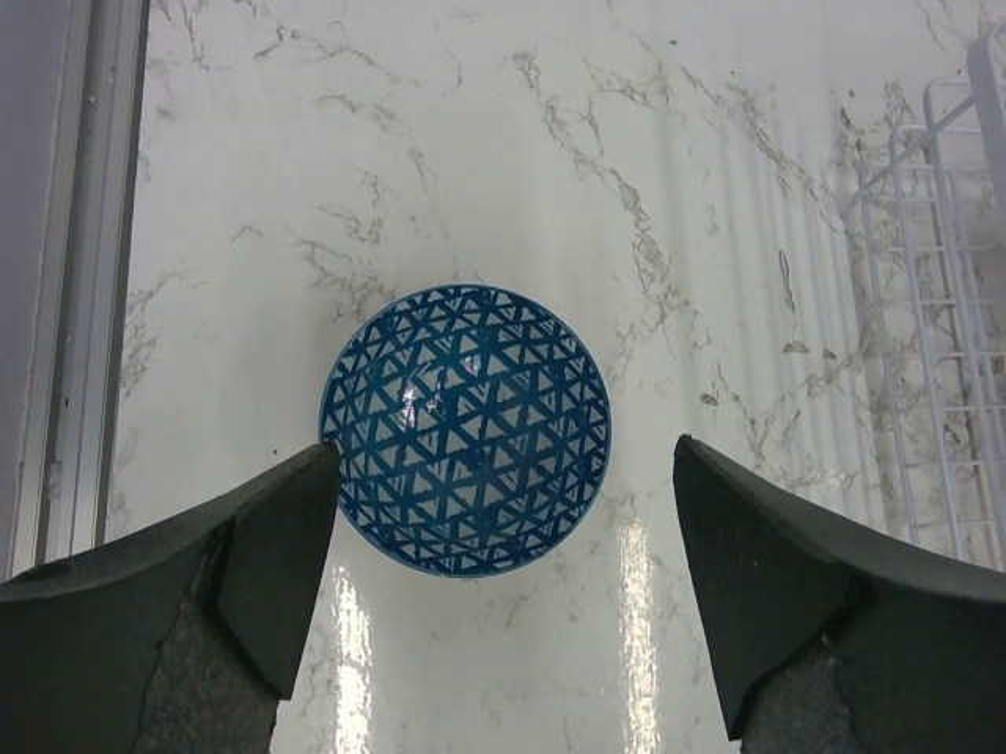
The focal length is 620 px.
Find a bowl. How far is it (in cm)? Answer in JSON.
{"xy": [466, 428], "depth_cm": 29.5}
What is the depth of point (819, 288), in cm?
35.1
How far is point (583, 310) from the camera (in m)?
0.324
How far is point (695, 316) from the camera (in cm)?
33.4
